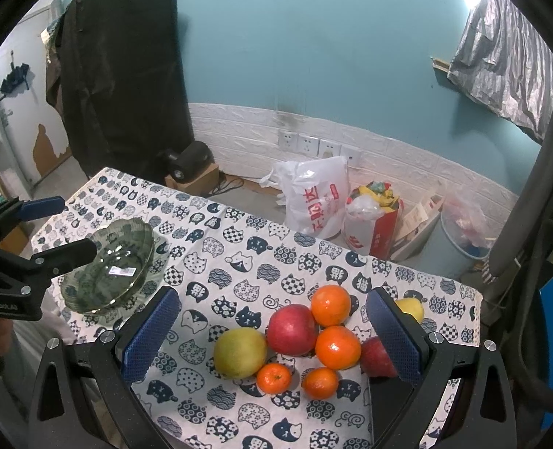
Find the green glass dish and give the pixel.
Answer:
[111, 268]

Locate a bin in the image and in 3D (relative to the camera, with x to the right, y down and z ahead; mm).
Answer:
(462, 242), at (579, 55, 523)

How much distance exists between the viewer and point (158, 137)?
0.88 metres

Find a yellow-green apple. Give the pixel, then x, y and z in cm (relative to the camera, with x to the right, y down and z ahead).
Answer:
(240, 353), at (-4.4, 15.8, 24.3)

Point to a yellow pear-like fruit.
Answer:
(411, 309)

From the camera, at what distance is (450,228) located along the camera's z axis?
55.5 centimetres

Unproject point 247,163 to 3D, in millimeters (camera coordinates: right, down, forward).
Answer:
(-139, -294, 1048)

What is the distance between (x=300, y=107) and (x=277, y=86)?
122 mm

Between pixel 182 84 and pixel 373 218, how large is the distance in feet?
3.31

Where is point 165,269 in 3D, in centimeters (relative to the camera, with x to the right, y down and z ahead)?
(-19.9, 7.9, 36.4)

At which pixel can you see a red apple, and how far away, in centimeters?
(292, 330), 26.4 centimeters

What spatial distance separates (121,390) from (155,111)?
3.463ft

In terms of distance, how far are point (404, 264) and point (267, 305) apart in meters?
0.69

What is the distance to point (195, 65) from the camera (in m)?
0.78

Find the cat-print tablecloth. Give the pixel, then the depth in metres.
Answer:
[246, 253], 0.407 metres

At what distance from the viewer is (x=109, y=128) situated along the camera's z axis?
0.64 m

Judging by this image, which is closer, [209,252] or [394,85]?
[209,252]

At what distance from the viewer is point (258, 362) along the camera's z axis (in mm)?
248

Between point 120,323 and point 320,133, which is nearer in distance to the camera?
point 120,323

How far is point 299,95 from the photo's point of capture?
72.3 cm

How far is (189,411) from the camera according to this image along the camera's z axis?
0.21 m

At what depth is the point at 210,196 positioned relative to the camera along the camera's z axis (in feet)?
3.63

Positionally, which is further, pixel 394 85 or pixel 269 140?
pixel 269 140
